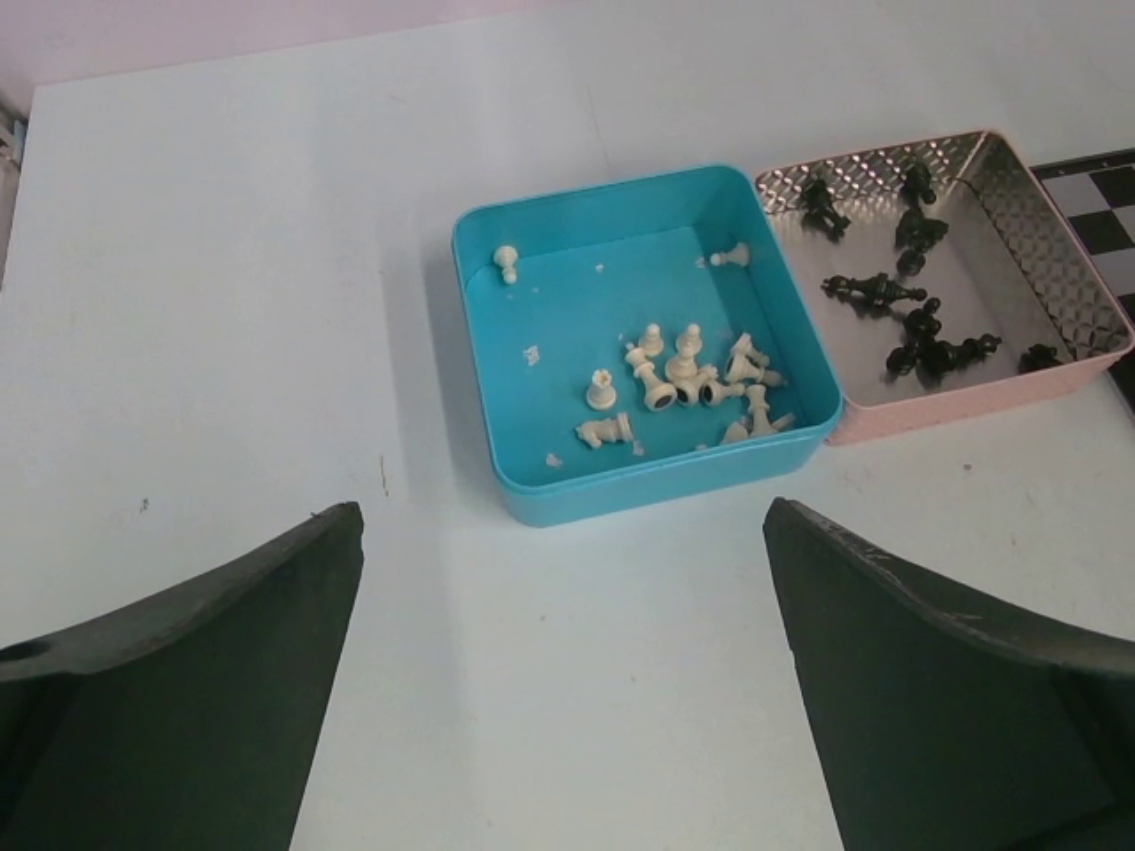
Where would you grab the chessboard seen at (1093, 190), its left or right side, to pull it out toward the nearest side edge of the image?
right
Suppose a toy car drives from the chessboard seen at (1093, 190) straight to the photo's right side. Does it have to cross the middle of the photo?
no
